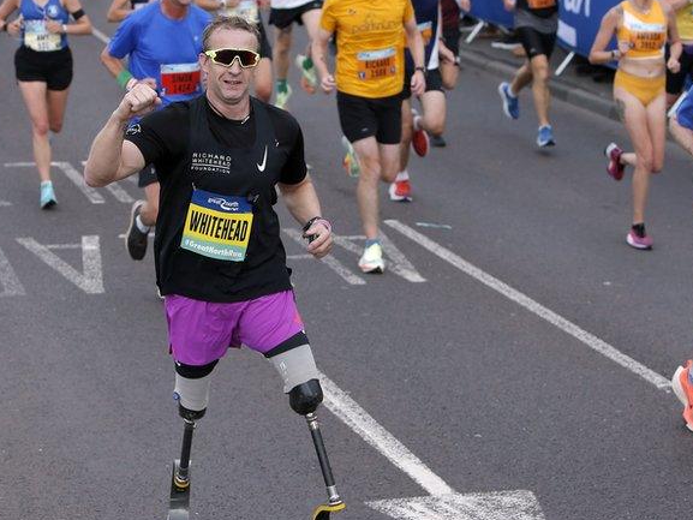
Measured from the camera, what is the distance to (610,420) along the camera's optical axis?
8201 millimetres

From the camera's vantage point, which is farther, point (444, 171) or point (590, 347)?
point (444, 171)

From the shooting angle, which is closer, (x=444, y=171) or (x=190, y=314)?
(x=190, y=314)

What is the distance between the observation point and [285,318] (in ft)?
20.6

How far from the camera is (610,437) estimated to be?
7.94m

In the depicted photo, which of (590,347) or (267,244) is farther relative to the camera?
(590,347)

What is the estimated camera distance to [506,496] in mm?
7136

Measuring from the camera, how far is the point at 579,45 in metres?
18.4

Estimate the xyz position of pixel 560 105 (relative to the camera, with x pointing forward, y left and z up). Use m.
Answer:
(17.71, -2.38, 1.73)

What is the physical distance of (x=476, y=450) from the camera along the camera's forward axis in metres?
7.70

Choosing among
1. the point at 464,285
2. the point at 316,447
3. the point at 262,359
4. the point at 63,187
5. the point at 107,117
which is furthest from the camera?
the point at 107,117

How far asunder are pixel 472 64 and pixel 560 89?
2167 millimetres

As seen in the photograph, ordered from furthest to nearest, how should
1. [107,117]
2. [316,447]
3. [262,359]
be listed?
[107,117]
[262,359]
[316,447]

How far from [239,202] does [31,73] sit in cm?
649

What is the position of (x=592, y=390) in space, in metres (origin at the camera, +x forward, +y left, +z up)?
(8.65, -1.34, -0.71)

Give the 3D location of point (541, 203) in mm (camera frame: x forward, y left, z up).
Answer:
(13072, -1600, 465)

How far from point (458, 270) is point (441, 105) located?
8.22ft

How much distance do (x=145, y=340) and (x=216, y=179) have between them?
3294mm

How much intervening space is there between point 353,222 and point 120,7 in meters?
2.44

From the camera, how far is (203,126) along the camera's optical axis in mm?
6164

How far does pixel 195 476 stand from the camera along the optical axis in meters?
7.29

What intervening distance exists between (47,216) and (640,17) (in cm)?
481

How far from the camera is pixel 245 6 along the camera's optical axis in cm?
1401
